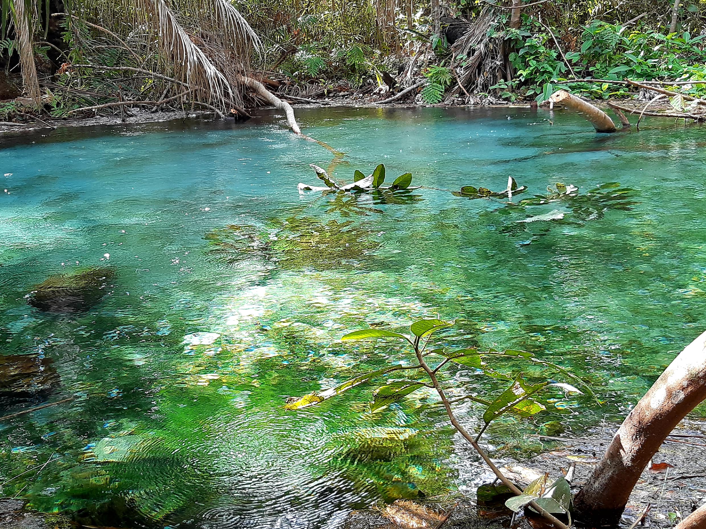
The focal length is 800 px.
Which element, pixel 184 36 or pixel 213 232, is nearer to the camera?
pixel 213 232

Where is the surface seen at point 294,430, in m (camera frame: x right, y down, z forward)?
(-0.17, 0.49, 2.36)

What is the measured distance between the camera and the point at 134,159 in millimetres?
8048

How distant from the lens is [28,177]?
7198 millimetres

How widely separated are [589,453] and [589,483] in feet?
1.28

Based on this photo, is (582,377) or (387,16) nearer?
(582,377)

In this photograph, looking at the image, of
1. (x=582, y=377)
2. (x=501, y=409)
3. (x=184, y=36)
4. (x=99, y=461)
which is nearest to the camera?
(x=501, y=409)

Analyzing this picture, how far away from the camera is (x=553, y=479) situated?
197 cm

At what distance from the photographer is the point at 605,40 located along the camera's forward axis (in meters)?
11.8

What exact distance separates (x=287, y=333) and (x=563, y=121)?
7354 millimetres

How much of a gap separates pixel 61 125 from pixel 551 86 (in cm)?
662

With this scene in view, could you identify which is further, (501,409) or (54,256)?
(54,256)

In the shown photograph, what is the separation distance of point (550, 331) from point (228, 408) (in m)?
1.26

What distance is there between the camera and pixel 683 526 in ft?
3.93

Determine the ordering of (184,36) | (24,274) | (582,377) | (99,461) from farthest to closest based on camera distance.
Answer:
(184,36)
(24,274)
(582,377)
(99,461)

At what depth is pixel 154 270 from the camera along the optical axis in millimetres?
4096

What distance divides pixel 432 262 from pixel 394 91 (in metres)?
9.63

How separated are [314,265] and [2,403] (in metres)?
1.79

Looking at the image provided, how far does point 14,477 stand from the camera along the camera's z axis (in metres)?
2.12

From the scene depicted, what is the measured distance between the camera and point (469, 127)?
955 centimetres

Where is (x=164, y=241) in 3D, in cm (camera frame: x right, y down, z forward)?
(-109, -13, 472)

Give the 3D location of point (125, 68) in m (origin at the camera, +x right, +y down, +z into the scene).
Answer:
(-3.06, -2.65, 11.03)

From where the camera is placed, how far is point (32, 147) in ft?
29.8
